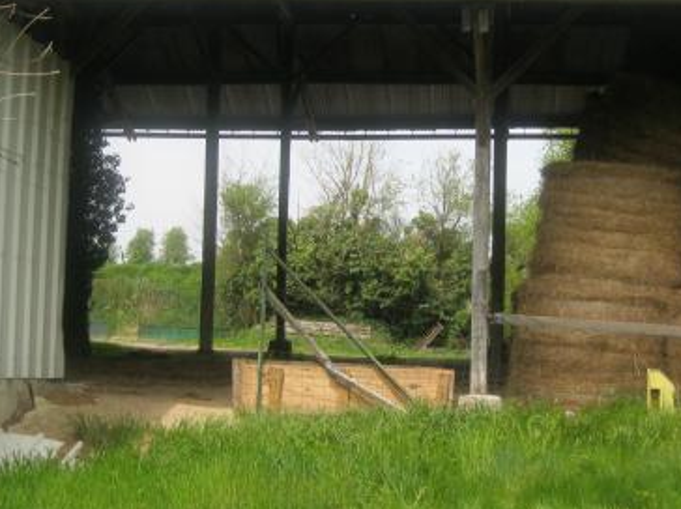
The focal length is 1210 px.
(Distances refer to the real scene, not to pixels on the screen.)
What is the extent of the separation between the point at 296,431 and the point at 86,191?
403 inches

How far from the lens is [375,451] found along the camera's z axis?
22.8ft

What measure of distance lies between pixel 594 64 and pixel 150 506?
1017 cm

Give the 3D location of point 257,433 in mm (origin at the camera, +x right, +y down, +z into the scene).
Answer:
(-530, 1139, 7774)

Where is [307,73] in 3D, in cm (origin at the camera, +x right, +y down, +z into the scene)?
(-39, -214, 1442)

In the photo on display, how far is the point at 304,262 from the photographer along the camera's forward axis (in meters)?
24.5

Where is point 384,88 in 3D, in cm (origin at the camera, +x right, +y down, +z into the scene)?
(58, -218, 1595)

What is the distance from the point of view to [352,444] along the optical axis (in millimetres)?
7199

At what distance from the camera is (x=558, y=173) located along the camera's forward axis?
9.92 m

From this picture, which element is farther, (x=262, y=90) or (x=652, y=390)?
(x=262, y=90)

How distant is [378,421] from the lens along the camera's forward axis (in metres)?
7.93

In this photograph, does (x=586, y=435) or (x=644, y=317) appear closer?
(x=586, y=435)

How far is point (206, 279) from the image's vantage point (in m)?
15.6

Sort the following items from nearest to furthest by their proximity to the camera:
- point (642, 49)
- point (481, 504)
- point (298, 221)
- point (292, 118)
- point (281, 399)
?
point (481, 504) < point (281, 399) < point (642, 49) < point (292, 118) < point (298, 221)

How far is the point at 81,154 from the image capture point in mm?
15703

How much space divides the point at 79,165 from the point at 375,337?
978 cm

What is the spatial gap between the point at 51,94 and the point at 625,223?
488cm

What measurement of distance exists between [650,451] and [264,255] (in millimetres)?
4665

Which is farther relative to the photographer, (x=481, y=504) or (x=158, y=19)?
(x=158, y=19)

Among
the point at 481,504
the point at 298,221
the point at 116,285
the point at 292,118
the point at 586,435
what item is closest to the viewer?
the point at 481,504

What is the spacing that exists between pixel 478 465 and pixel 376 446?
2.39 ft

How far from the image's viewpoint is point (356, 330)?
24.3 metres

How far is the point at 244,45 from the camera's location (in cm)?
1428
